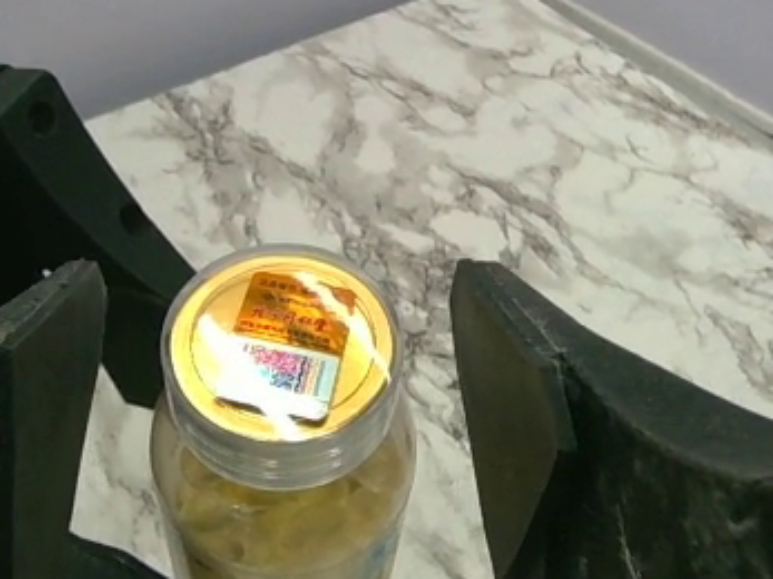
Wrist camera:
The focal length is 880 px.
Q1. What would you say the width of the orange label near 281,310 is?
A1. about 1.1 cm

Q2. Report the longest visible dimension of the orange label near 281,310.
A2. about 1.8 cm

Q3. how far away is the orange label near 281,310 from the bottle near 281,430
A3. about 2.0 cm

Q4. distance from camera to the orange label near 281,310?
A4. about 14.6 cm

